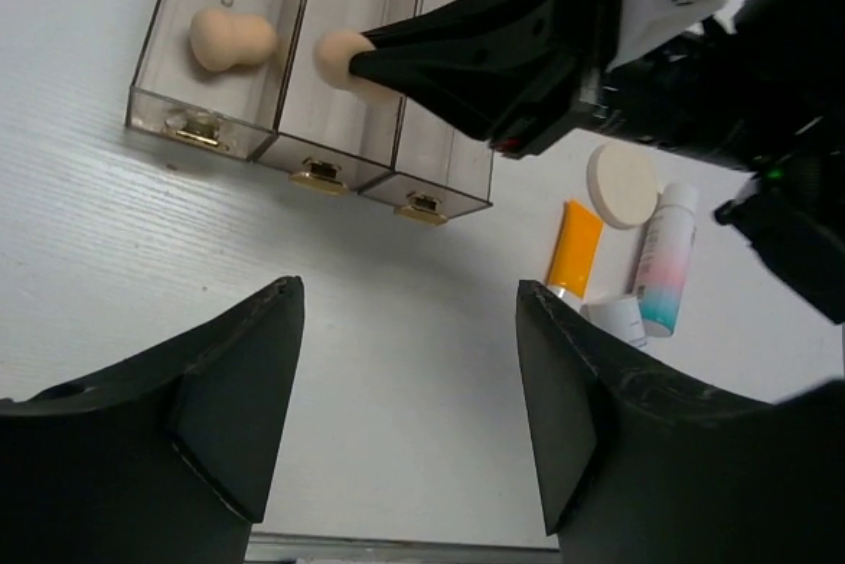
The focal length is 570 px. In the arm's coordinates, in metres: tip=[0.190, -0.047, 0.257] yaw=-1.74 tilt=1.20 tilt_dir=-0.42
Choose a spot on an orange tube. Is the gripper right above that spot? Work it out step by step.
Orange tube: at (580, 230)
Going straight down, the gripper lands at: (207, 332)
Offset right in the picture ≈ 0.311 m
Offset up in the picture ≈ 0.102 m
Picture right, in the arm's axes = (cos(yaw), sin(yaw)) = (cos(-1.74), sin(-1.74)) = (-0.168, -0.986)
Picture up, in the arm's axes = (-sin(yaw), cos(yaw)) = (0.986, -0.168)
Move = offset right * picture right + offset up * picture up = 0.311 * (-0.168, -0.986) + 0.102 * (0.986, -0.168) = (0.048, -0.324) m
Goal = tip + move = (0.190, -0.047) + (0.048, -0.324) = (0.238, -0.371) m
Distance to move = sqrt(0.048^2 + (-0.324)^2) = 0.328 m
Lined up (within 0.02 m)? 0.328 >= 0.02, so no
